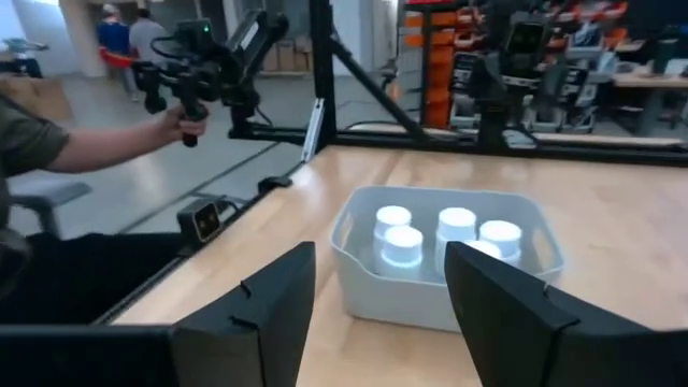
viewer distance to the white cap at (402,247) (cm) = 31.4
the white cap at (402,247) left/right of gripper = right
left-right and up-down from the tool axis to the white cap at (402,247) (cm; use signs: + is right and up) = 4.1, -9.9
